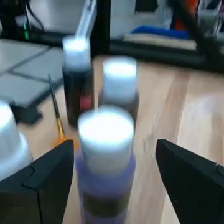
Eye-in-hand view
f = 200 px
> Please report the distance between the fingertips and the purple bottle seen at <105, 168>.
Roughly 0.015 metres.
